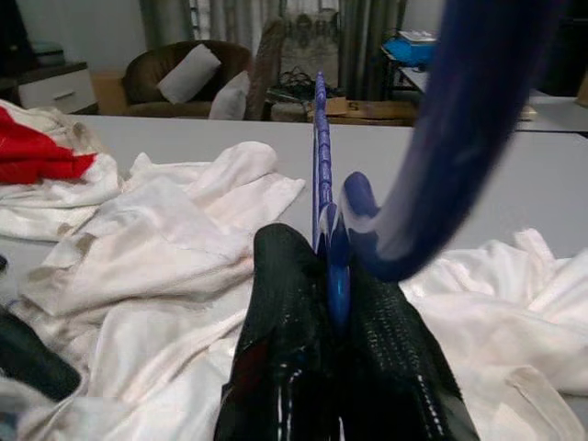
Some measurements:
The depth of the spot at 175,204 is 39.7 cm.
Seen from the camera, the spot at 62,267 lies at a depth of 32.9 cm.
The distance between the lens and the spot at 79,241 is 34.8 cm.
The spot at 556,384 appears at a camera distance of 22.0 cm.
